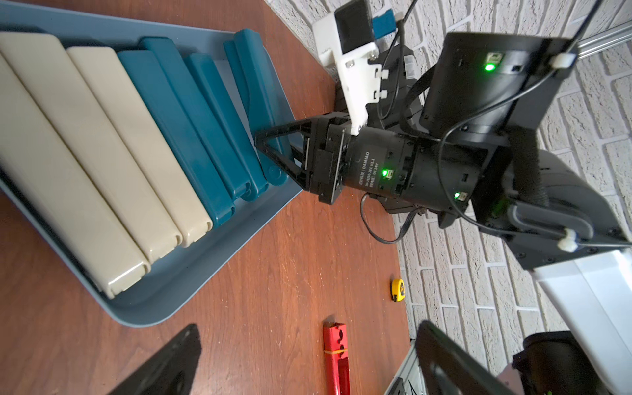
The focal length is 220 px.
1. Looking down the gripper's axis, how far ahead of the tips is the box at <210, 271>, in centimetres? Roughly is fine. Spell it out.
Eight centimetres
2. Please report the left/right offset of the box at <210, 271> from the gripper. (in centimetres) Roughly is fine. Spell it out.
Left eight centimetres
